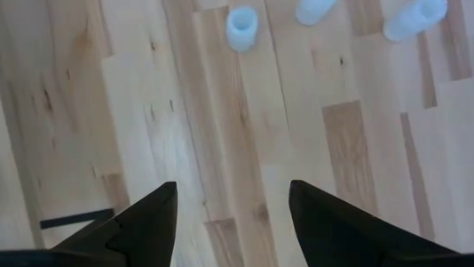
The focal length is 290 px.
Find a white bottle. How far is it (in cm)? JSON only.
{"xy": [426, 9], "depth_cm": 28.2}
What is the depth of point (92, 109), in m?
0.377
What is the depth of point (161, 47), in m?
0.365
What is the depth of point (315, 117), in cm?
35.5
